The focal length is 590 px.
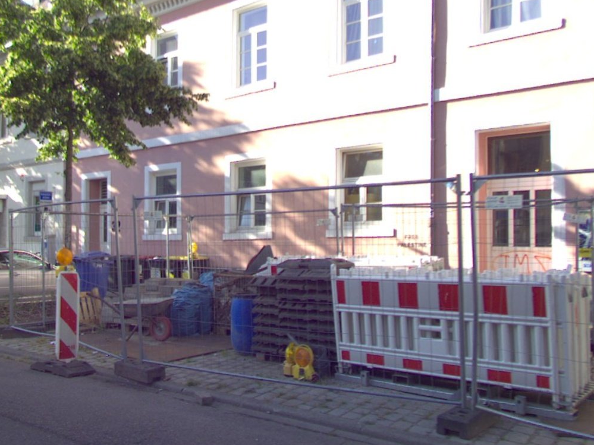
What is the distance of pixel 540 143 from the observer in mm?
11999

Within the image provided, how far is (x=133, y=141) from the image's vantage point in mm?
11520

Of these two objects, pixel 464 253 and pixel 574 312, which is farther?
pixel 464 253

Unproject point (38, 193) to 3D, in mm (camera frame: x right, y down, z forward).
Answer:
(-8146, -905, 17714)

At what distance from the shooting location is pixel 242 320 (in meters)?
9.16

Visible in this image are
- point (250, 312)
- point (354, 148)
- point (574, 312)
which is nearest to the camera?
point (574, 312)

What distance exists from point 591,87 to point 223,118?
795 centimetres

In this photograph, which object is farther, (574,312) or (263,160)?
(263,160)

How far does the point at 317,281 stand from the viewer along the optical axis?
695cm

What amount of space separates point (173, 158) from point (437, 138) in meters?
7.14

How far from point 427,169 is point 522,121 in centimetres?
185

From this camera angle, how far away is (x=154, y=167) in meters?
16.4

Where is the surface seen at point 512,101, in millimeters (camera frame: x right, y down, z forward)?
(3821, -2139, 11620)

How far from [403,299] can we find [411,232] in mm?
6540

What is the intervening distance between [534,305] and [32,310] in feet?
27.8

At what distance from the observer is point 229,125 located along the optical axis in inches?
591

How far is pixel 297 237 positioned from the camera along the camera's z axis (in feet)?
45.5

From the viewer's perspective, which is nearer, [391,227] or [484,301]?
[484,301]

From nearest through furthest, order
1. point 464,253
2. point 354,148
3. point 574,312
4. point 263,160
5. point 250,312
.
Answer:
point 574,312 < point 250,312 < point 464,253 < point 354,148 < point 263,160

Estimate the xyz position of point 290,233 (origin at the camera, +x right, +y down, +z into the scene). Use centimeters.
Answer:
(-19, 24, 1398)

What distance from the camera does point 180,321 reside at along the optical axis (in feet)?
29.5

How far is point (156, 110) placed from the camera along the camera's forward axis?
1029cm

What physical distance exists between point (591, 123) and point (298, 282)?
21.7 ft
